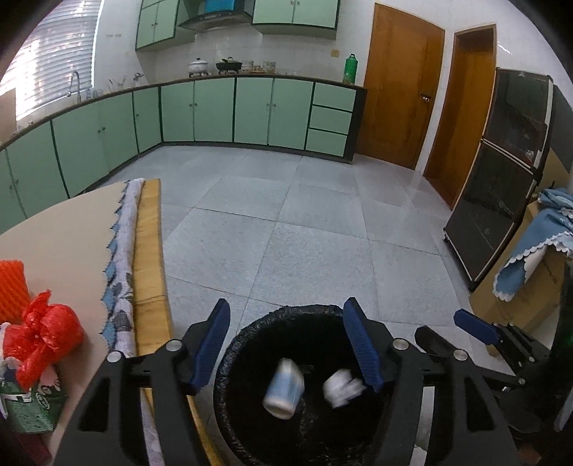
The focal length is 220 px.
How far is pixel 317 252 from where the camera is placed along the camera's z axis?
0.980 metres

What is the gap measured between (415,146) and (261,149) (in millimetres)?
1807

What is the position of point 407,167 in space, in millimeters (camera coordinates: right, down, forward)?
(1500, -956, 2308)

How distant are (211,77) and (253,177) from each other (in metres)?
1.200

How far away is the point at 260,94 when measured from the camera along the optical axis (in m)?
1.642

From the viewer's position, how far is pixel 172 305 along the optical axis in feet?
2.267

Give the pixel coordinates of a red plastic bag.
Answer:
(43,333)

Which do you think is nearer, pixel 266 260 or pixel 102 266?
pixel 102 266

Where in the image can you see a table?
(61, 244)

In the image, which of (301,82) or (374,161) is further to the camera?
(374,161)

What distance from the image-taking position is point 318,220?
1.178 meters

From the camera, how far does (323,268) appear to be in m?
0.914

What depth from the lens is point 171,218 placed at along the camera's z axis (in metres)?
1.069

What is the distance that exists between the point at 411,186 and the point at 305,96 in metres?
1.296

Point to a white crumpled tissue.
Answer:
(342,387)

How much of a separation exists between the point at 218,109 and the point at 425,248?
2.095 meters

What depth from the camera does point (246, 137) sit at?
193.2 cm

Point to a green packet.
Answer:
(29,409)

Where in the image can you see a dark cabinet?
(501, 179)

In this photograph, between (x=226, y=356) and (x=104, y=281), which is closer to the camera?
(x=104, y=281)

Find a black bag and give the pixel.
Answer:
[251, 323]

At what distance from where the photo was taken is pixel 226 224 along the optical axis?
1.071 m

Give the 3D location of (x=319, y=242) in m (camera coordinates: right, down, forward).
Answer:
(0.156, -0.011, 1.041)
